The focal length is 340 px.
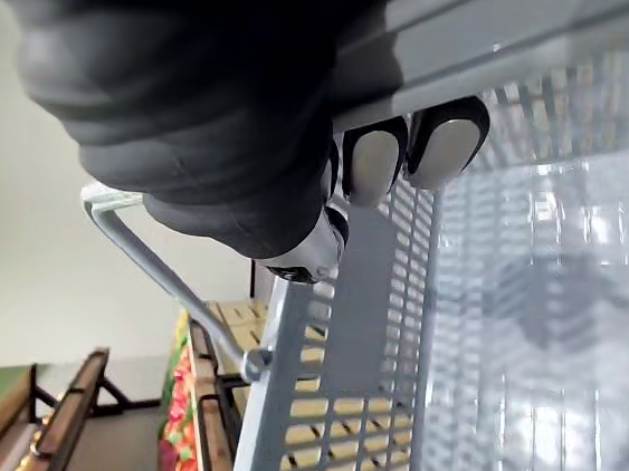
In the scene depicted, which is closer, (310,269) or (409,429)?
(310,269)

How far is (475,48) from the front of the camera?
60 millimetres

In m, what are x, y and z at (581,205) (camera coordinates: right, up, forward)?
(0.196, 0.022, 0.253)

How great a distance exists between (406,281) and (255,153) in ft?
0.866

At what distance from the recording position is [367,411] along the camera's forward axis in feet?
0.763

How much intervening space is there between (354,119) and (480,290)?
256mm

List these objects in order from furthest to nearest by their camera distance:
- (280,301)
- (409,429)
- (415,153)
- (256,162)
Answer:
(409,429), (280,301), (415,153), (256,162)

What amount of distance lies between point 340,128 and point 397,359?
0.231 metres

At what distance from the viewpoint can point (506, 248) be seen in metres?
0.280

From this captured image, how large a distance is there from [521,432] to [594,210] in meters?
0.169

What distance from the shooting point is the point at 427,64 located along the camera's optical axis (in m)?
0.064

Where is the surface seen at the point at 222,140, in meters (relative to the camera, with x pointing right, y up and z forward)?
(-0.014, 0.015, 0.052)

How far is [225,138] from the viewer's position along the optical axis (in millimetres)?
52

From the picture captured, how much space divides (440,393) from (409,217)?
15.0 cm

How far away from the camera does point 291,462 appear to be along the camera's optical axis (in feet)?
0.599

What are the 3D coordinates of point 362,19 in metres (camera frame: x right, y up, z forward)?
(0.008, 0.036, 0.058)

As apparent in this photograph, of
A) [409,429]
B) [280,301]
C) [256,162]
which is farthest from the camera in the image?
[409,429]

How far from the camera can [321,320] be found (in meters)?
0.216

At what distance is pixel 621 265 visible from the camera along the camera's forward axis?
23.3 cm

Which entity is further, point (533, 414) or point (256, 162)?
point (533, 414)

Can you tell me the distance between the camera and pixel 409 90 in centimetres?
6.9

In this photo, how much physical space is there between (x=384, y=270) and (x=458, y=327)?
0.290 ft
